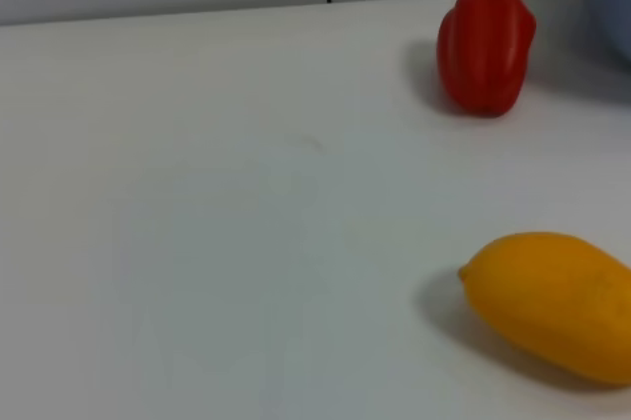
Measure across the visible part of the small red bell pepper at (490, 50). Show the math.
Real span ≈ 6.2 cm
Edges: (437, 39), (526, 59)
Span in pixels = sqrt((526 - 437)^2 + (59 - 39)^2) = 91 px
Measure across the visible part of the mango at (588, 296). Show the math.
Real span ≈ 5.7 cm
Edges: (551, 361), (611, 257)
Span in pixels = sqrt((611 - 551)^2 + (361 - 257)^2) = 120 px
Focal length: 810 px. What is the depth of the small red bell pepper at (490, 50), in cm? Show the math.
Distance from the camera = focal length * real span / span in pixels = 810 * 6.2 / 91 = 55.2 cm
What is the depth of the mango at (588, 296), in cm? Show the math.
Distance from the camera = focal length * real span / span in pixels = 810 * 5.7 / 120 = 38.5 cm
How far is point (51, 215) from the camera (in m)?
0.49
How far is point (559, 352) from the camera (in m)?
0.38
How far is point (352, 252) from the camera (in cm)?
47.6
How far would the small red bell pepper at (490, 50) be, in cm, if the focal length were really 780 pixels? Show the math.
Distance from the camera = focal length * real span / span in pixels = 780 * 6.2 / 91 = 53.1 cm
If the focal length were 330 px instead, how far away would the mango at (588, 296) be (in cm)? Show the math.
Distance from the camera = focal length * real span / span in pixels = 330 * 5.7 / 120 = 15.7 cm
